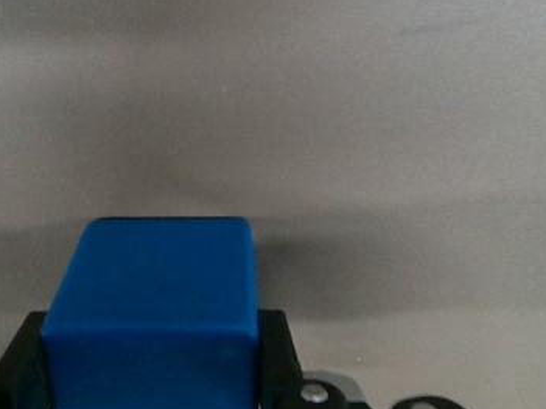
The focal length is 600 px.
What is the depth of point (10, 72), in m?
0.163
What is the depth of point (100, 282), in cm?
14.9
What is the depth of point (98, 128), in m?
0.167
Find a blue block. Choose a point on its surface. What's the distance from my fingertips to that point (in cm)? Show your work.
Where the fingertips would meet: pixel (155, 338), depth ≈ 16.4 cm
Blue block: pixel (151, 319), depth ≈ 13.5 cm
Ahead = object depth - fingertip depth = 13.5 - 16.4 = -2.9 cm
Right of the fingertips ≈ 0.1 cm
Down from the fingertips ≈ -1.5 cm
Distance = sqrt(ahead^2 + right^2 + down^2) = sqrt((-2.9)^2 + 0.1^2 + (-1.5)^2) = 3.3 cm
